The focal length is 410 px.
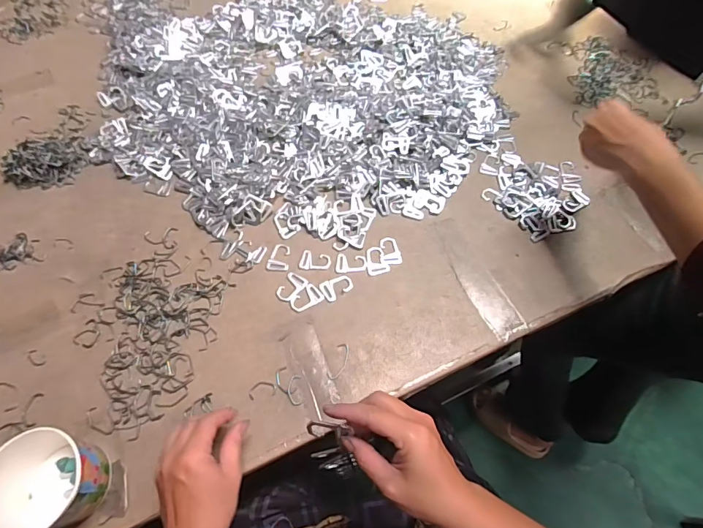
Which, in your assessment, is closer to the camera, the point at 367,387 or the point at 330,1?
the point at 367,387

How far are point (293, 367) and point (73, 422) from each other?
0.255 meters

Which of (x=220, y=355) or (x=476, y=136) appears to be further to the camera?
(x=476, y=136)

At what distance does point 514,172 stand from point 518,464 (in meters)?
0.940

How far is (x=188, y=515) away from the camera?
1.138 ft

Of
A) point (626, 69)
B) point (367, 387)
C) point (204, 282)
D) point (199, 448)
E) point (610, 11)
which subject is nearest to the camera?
point (199, 448)

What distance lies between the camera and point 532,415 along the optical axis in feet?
3.784

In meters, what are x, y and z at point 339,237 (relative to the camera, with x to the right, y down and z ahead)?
(-0.017, -0.038, 0.583)

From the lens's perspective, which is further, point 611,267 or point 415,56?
point 415,56

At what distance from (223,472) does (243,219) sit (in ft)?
1.116

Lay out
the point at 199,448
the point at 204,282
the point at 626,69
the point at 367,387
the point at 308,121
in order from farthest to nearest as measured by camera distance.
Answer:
the point at 626,69 > the point at 308,121 > the point at 204,282 > the point at 367,387 > the point at 199,448

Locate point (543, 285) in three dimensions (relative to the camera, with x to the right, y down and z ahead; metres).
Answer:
(0.259, 0.029, 0.553)

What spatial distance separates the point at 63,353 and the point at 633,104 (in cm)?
95.9

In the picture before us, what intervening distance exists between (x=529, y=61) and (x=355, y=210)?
0.479m

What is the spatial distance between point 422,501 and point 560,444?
42.30 inches

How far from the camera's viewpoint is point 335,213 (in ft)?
1.973

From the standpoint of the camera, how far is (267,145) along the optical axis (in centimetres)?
65.8

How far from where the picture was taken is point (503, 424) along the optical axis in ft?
3.823

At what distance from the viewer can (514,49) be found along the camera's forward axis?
0.788 metres

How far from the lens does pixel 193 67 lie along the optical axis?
0.728m

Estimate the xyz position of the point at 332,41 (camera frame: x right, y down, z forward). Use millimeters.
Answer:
(-36, -428, 788)

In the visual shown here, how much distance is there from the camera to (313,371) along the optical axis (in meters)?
0.497

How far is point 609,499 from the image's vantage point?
1207mm
